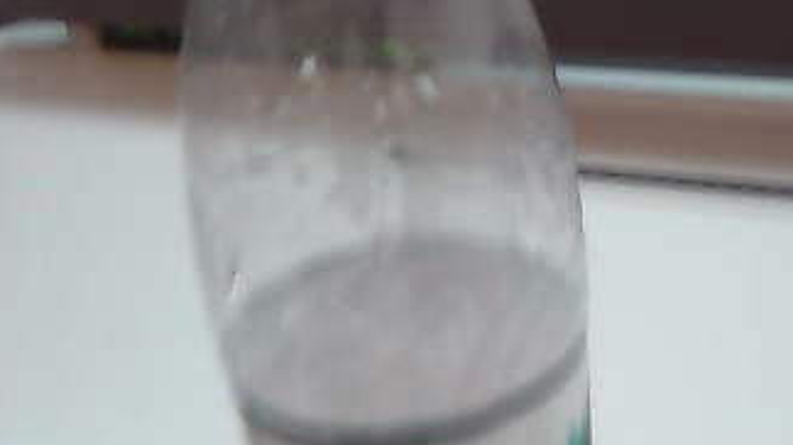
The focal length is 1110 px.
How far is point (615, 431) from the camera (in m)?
0.384
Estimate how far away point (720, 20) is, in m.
0.648
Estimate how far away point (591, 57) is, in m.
0.693
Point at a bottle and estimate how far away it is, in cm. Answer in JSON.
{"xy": [383, 147], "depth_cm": 15.7}
